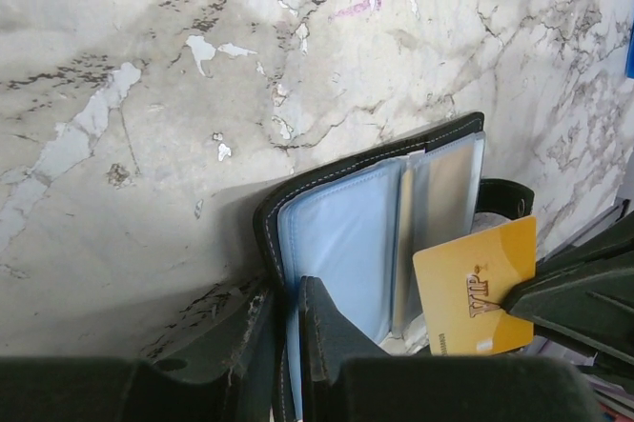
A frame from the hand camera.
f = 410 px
**Question:** Would the hand remain short of the gold card following a 4 cm forward move along its axis? Return a boolean.
**Answer:** false

